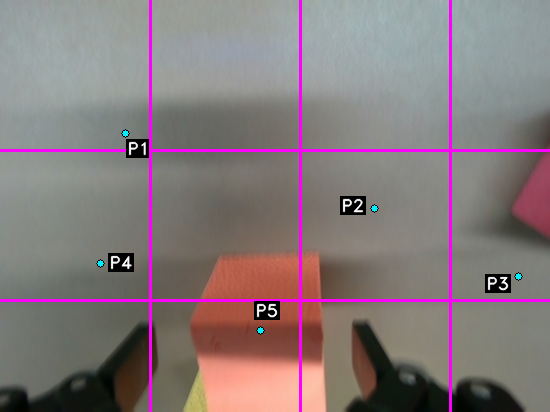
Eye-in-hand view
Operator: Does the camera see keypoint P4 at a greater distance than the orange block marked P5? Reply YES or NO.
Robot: YES
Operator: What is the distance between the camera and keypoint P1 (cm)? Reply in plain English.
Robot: It's roughly 17.7 centimeters from the lens.
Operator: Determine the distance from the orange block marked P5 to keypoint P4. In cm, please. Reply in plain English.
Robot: Somewhere around 12.5 centimeters.
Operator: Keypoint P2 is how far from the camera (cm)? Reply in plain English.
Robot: The camera is 17.8 centimeters from keypoint P2.
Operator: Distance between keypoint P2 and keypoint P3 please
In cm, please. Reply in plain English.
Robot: That's roughly 9.2 centimeters.
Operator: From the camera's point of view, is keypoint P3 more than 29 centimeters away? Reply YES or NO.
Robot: NO
